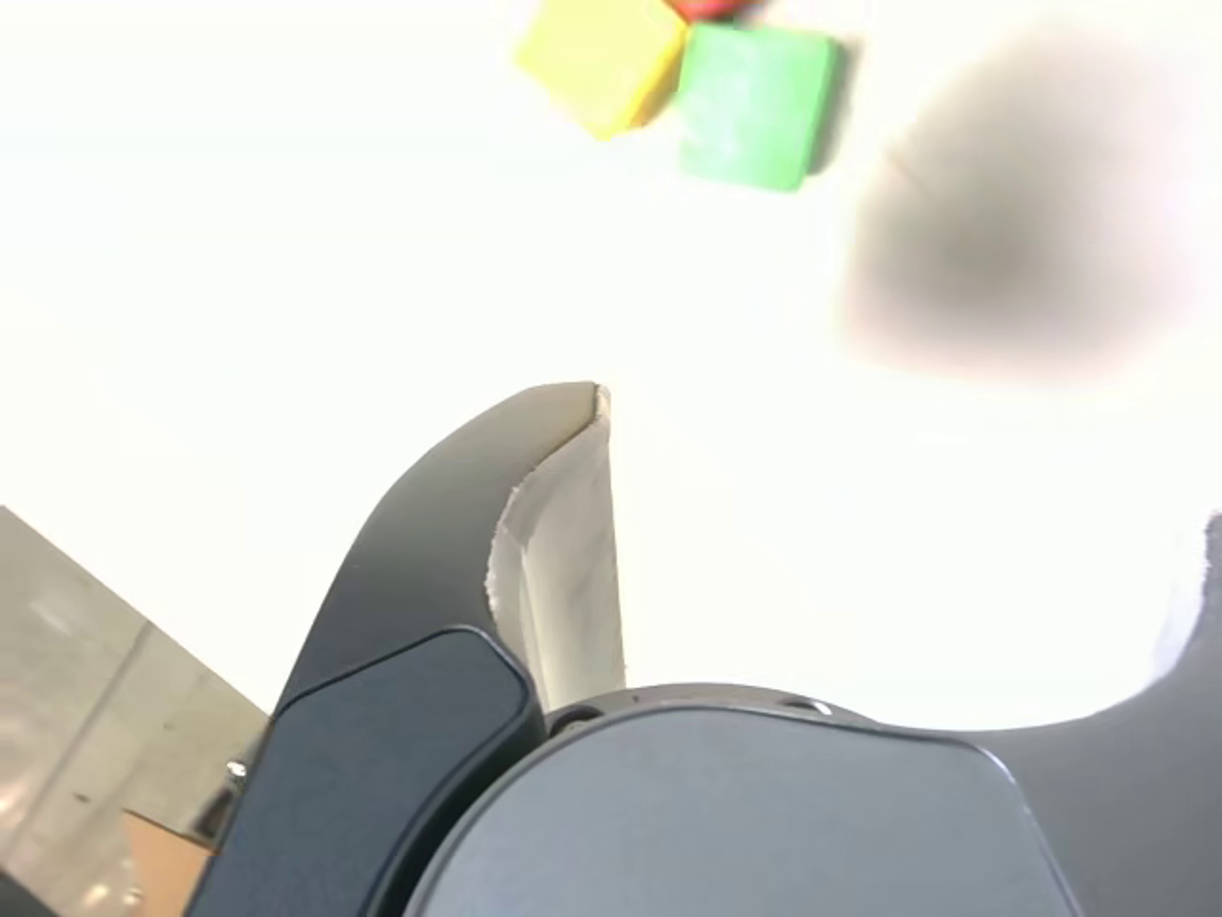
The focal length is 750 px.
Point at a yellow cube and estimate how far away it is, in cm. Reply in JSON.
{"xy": [604, 56], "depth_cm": 21.8}
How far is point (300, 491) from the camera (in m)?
0.390
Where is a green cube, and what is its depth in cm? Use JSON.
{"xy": [753, 100], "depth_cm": 20.8}
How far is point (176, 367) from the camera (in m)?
0.376
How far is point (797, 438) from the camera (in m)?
0.291
